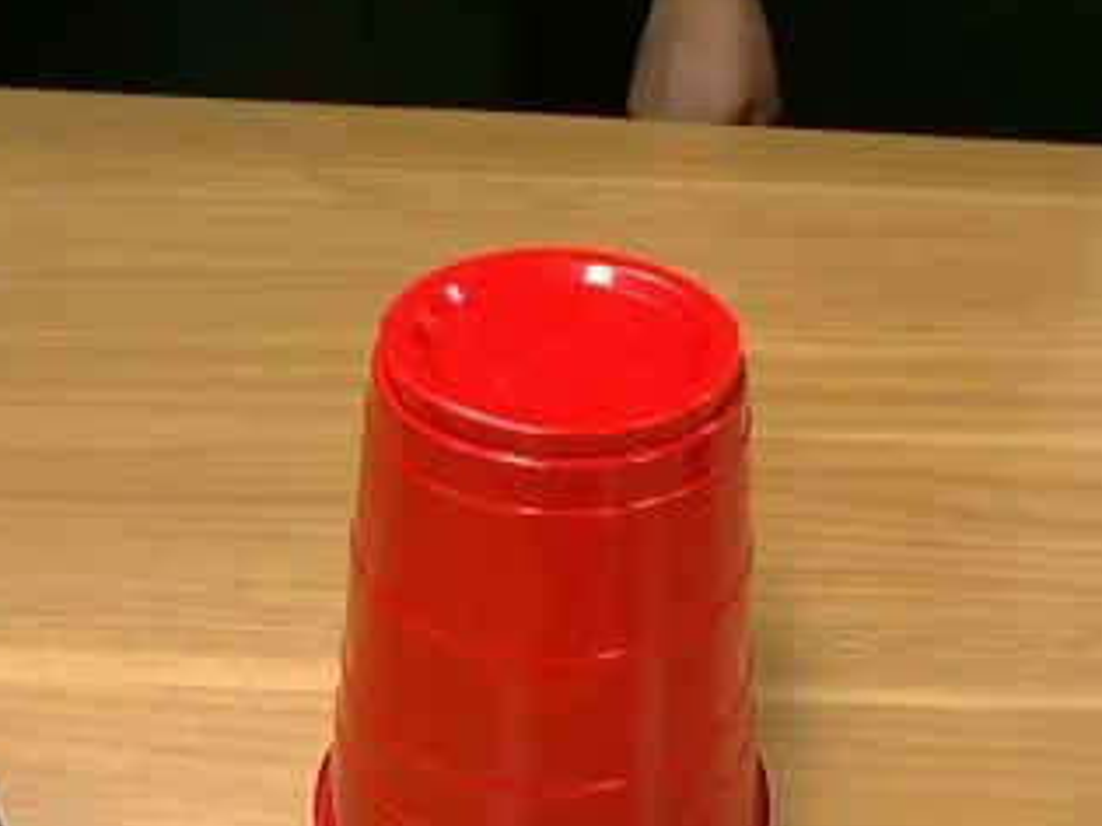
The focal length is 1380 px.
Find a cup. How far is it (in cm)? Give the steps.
Pixel: (544, 817)
Edge pixels: (348, 623), (746, 623)
Span in the image = 746 − 348 = 398 px
True span ≈ 6.8 cm
Depth = focal length × true span ÷ span in the image = 1380 × 6.8 ÷ 398 = 23.6 cm
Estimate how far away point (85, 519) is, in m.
0.356
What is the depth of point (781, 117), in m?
0.705
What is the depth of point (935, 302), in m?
0.485
